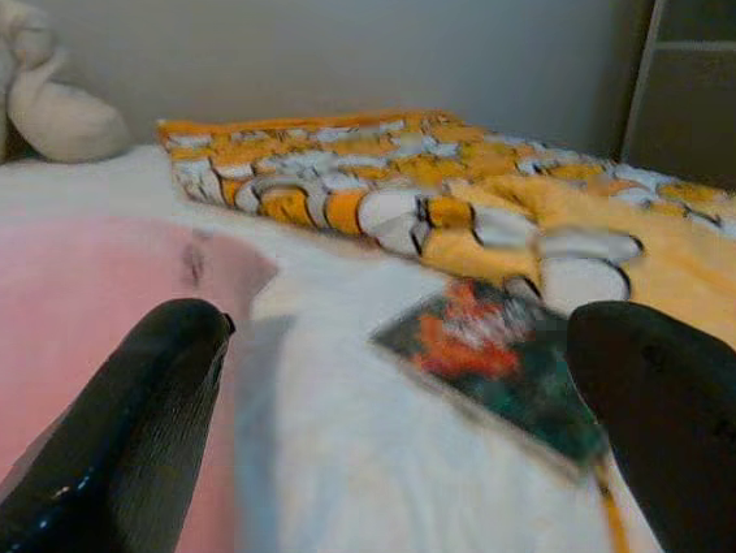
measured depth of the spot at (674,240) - 0.513 m
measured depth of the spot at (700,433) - 0.071 m
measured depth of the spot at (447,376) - 0.410 m
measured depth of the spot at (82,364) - 0.226 m
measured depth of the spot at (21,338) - 0.231 m
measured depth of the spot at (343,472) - 0.338 m
